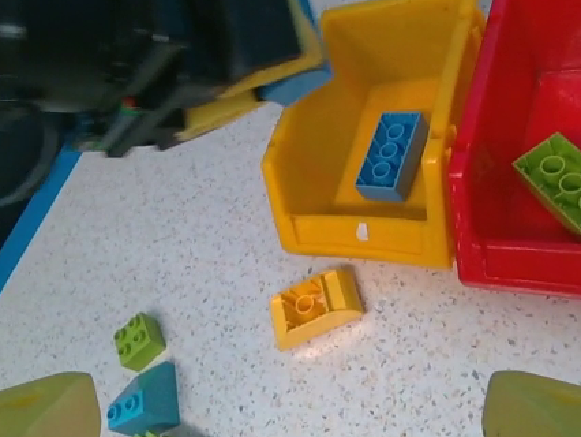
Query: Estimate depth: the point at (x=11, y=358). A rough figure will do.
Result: 53 centimetres.
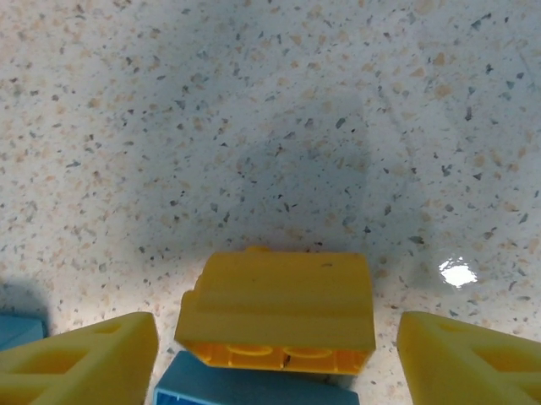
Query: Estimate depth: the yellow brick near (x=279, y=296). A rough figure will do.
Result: 8 centimetres.
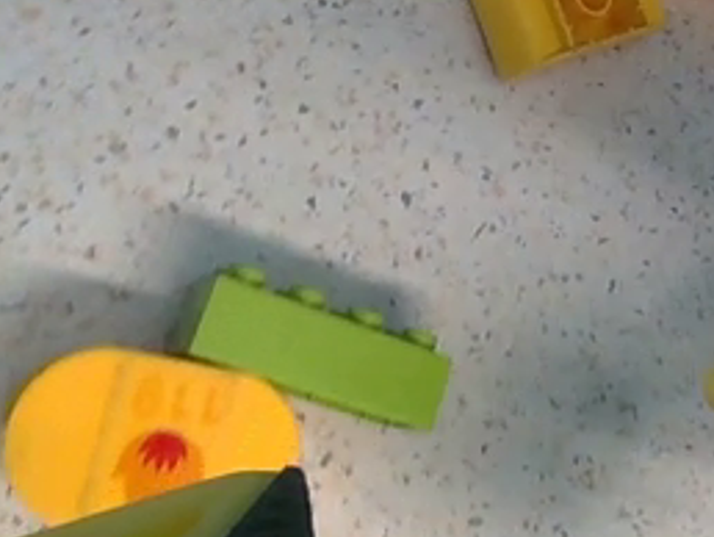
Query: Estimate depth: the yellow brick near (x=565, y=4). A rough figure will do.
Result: 31 centimetres.
